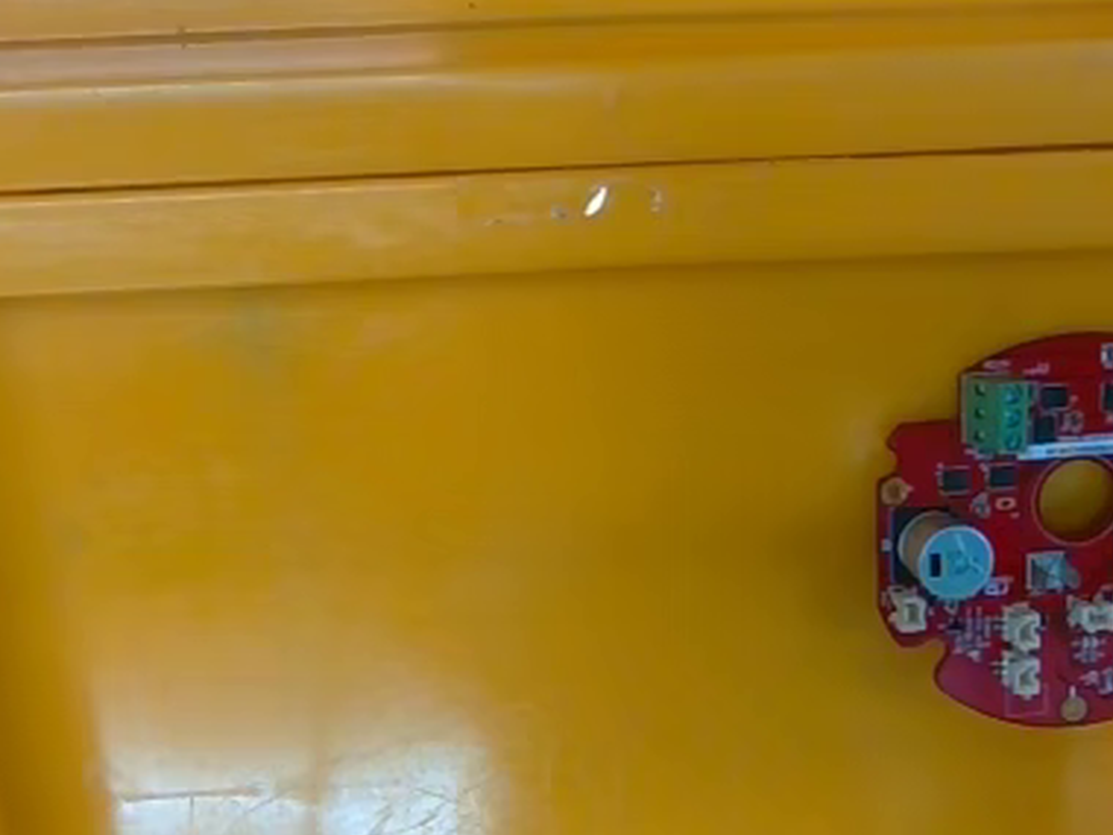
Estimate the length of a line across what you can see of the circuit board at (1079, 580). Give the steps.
Physical span ≈ 9.1 cm
Endpoints: (1079, 335), (1079, 725)
Span in pixels = 725 - 335 = 390 px
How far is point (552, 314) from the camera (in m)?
0.243
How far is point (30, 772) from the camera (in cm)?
27.4
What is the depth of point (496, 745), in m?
0.279
